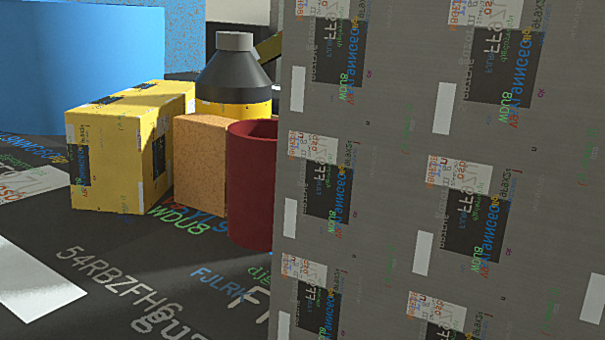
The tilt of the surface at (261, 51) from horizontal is 90 deg.
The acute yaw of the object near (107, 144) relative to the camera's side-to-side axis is 86 deg.
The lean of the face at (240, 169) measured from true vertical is 1 deg.
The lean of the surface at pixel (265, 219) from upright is 1 deg.
